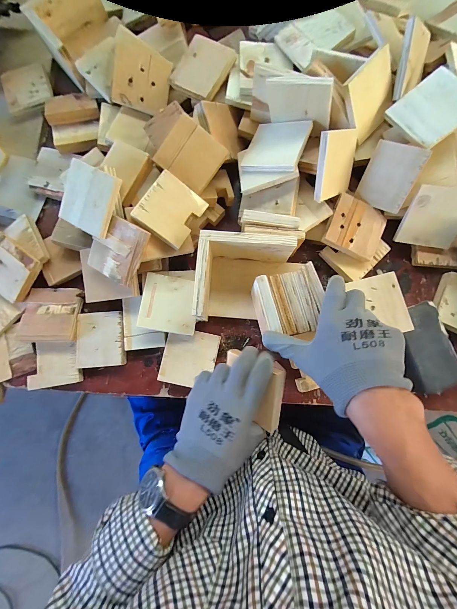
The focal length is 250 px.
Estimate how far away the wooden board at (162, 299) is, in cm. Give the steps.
Endpoints: (167, 272), (167, 333)
Physical size: about 10.0 cm
Size in pixels = 333 - 272 = 61 px
Depth = focal length * physical size / size in pixels = 250 * 10.0 / 61 = 41.0 cm
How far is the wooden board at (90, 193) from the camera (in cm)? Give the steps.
Endpoints: (99, 168), (76, 228)
Physical size: about 9.5 cm
Size in pixels = sqrt((99 - 76)^2 + (228 - 168)^2) = 64 px
Depth = focal length * physical size / size in pixels = 250 * 9.5 / 64 = 37.1 cm
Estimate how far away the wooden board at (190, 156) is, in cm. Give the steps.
Endpoints: (166, 136), (217, 172)
Physical size: about 9.8 cm
Size in pixels = sqrt((217 - 166)^2 + (172 - 136)^2) = 62 px
Depth = focal length * physical size / size in pixels = 250 * 9.8 / 62 = 39.5 cm
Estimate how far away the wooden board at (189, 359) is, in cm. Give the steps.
Endpoints: (196, 331), (184, 387)
Physical size: about 9.4 cm
Size in pixels = sqrt((196 - 184)^2 + (387 - 331)^2) = 57 px
Depth = focal length * physical size / size in pixels = 250 * 9.4 / 57 = 41.2 cm
